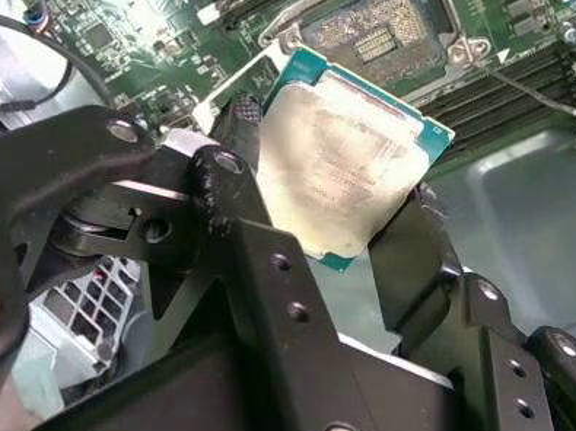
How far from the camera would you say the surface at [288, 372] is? Around 0.068 m.
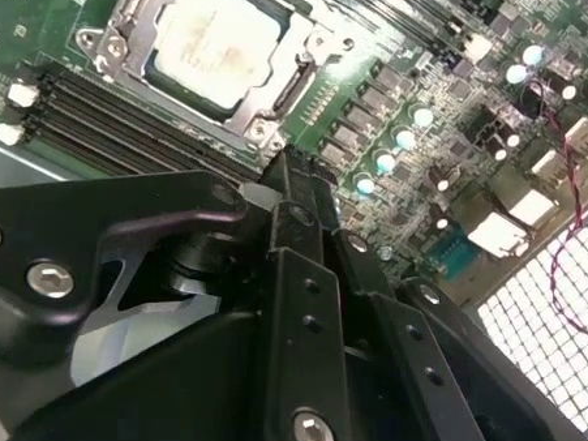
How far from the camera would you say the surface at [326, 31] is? Around 0.208 m.
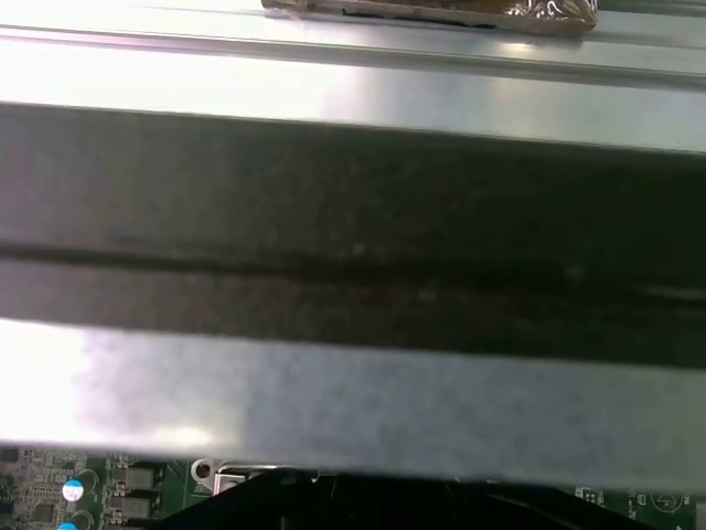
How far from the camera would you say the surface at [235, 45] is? Around 0.208 m.
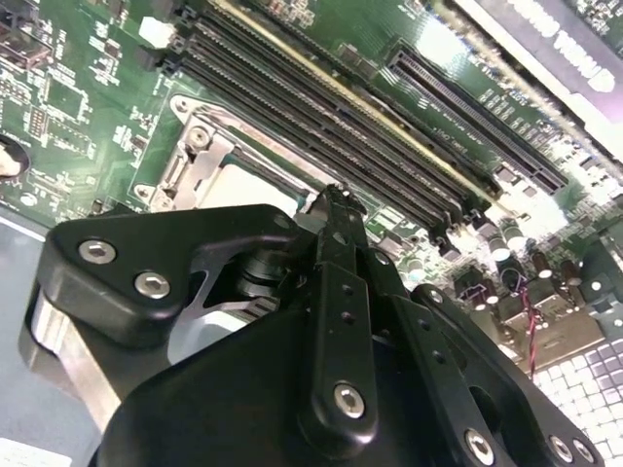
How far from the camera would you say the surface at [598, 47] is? Around 0.072 m.
